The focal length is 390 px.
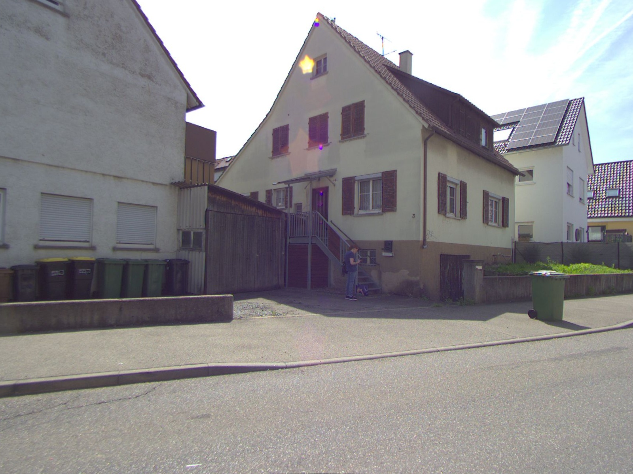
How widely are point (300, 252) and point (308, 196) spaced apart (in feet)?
6.52

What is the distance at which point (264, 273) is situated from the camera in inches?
547

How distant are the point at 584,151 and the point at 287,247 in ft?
71.3

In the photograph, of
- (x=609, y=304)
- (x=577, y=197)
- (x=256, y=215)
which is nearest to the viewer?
(x=609, y=304)

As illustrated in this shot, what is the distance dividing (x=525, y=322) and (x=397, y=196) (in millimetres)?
5738

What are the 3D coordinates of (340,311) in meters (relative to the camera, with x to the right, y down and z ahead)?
(0.57, 1.70, 9.21)

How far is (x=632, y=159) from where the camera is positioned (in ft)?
101

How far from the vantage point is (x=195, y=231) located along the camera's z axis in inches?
480

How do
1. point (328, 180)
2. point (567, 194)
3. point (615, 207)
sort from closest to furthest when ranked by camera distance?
1. point (328, 180)
2. point (567, 194)
3. point (615, 207)

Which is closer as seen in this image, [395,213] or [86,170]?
[86,170]

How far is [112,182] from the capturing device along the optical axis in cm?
1112

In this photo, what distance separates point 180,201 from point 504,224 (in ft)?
46.5

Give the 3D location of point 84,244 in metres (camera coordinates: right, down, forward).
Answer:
(-6.29, 0.19, 10.63)

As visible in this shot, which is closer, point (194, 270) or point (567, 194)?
point (194, 270)

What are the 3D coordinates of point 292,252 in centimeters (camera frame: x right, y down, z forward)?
(-88, 57, 1444)

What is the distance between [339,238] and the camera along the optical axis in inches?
511

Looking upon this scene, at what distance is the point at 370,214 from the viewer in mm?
13467

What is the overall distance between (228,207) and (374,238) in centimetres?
498

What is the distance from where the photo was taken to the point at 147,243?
474 inches

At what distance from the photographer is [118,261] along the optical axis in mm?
10539

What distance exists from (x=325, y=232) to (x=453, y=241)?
4.80 metres

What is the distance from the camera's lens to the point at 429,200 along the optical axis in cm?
1277
